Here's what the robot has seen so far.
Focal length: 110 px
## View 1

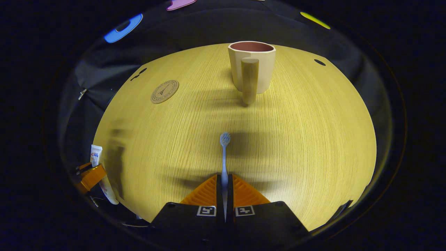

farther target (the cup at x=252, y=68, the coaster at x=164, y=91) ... the coaster
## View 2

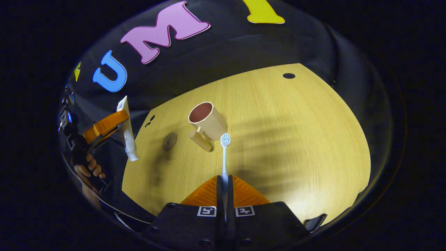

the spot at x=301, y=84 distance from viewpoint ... 30.6 cm
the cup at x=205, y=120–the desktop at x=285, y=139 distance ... 19.9 cm
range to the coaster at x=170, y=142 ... 41.6 cm
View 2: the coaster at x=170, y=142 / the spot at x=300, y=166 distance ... 44.5 cm
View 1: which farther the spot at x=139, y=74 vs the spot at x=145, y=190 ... the spot at x=139, y=74
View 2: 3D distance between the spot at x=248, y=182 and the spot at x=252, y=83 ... 41.4 cm
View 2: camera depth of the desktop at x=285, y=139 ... 23.7 cm
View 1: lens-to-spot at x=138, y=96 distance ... 27.6 cm
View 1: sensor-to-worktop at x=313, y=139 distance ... 14.0 cm
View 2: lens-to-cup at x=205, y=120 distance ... 25.7 cm
